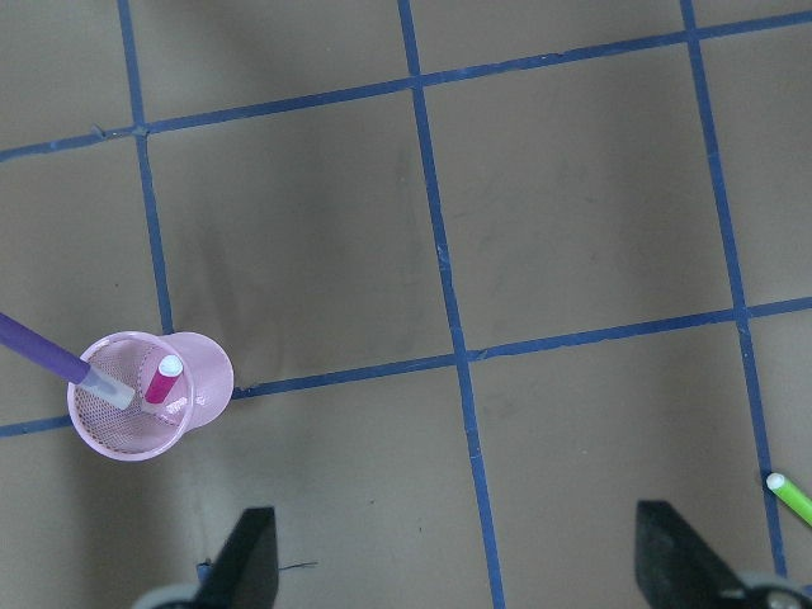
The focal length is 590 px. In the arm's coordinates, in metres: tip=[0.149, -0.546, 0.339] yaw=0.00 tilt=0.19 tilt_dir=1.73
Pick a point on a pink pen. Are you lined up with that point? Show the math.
Pink pen: pixel (170, 367)
Going straight down, the gripper lands at: (438, 402)
Offset right in the picture ≈ -0.181 m
Offset up in the picture ≈ 0.036 m
Picture right, in the arm's axes = (cos(yaw), sin(yaw)) = (cos(0.00), sin(0.00)) = (1.000, 0.000)
Picture up, in the arm's axes = (-sin(yaw), cos(yaw)) = (0.000, 1.000)
Move = offset right · picture right + offset up · picture up = -0.181 · (1.000, 0.000) + 0.036 · (0.000, 1.000) = (-0.181, 0.036) m
New position = tip + move = (0.149, -0.546) + (-0.181, 0.036) = (-0.032, -0.510) m
Length of the move = √((-0.181)² + 0.036²) = 0.185 m
Lined up (within 0.02 m)? 0.185 ≥ 0.02, so no
